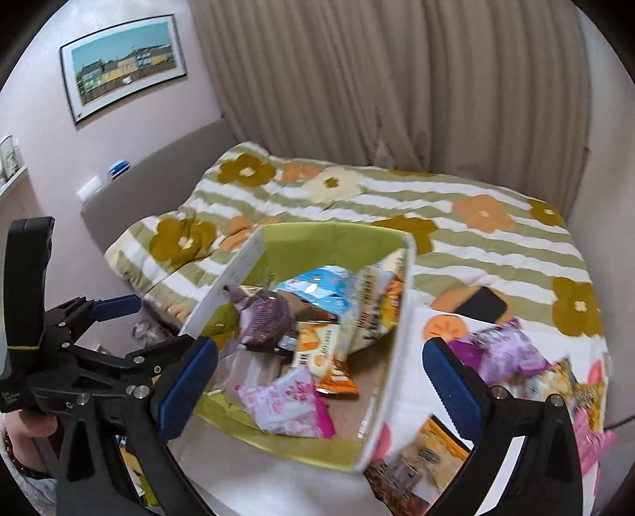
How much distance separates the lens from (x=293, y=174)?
1.254 metres

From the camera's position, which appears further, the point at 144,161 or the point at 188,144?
the point at 188,144

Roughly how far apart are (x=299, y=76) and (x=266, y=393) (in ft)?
4.964

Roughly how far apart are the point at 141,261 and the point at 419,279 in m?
0.981

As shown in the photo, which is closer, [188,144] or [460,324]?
[460,324]

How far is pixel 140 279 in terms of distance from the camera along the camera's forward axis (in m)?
0.772

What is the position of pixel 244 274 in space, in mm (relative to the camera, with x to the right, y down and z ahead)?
(-118, 7, 378)

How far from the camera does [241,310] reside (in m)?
0.339

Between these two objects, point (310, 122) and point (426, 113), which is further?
point (310, 122)

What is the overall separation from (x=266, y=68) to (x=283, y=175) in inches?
28.69

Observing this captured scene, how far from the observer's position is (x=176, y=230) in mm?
876

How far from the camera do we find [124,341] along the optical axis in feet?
3.361

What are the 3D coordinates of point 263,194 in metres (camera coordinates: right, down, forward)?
(-0.261, -0.367, 1.115)

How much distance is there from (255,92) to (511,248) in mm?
1602

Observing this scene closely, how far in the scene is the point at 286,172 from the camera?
125.5 cm

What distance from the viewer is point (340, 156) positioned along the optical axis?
4.690ft

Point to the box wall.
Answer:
(397, 337)

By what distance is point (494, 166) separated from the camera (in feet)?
3.337

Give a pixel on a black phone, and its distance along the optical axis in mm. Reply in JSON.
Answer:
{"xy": [480, 306], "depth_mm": 578}
